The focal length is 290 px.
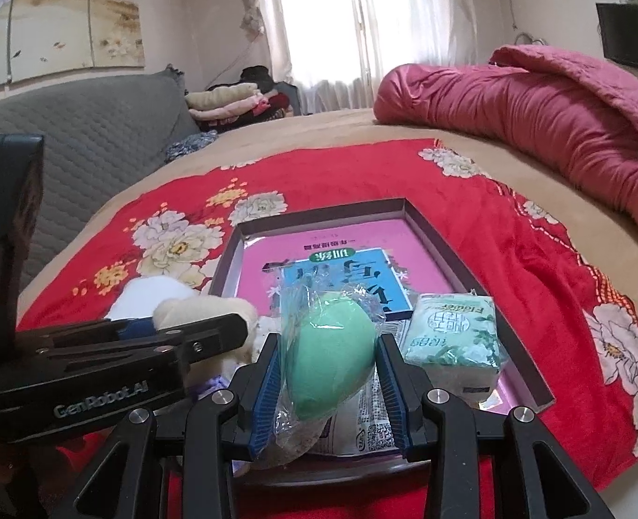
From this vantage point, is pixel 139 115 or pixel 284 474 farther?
pixel 139 115

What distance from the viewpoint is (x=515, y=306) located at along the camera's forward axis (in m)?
0.205

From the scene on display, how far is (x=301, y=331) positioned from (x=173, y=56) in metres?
2.676

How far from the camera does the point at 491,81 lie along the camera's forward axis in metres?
0.671

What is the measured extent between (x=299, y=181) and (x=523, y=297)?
1.474 ft

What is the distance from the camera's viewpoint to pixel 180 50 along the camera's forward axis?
186.1cm

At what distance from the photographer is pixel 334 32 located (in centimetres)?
208.0

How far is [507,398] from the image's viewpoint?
5.83 inches

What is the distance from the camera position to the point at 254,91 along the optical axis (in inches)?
67.82

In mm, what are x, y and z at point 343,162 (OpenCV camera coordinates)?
(53, -214, 614)

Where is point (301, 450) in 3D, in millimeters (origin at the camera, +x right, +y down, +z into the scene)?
(-9, 86, 111)

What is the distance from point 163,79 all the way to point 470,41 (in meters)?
2.902

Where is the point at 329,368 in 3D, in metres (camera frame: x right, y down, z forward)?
(0.004, 0.042, 0.106)

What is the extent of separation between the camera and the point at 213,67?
223.8 centimetres

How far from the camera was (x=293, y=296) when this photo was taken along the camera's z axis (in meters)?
0.124

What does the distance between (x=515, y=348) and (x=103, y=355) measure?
22.3 centimetres

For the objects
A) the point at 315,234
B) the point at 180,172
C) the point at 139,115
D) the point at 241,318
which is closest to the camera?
the point at 241,318

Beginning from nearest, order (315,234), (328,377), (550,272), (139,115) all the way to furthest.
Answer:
1. (328,377)
2. (550,272)
3. (315,234)
4. (139,115)

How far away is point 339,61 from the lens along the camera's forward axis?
2.258 metres

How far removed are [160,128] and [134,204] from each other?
2.985 feet

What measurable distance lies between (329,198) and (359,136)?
512 millimetres

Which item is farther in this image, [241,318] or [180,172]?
[180,172]

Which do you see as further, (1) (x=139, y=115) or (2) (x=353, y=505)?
(1) (x=139, y=115)
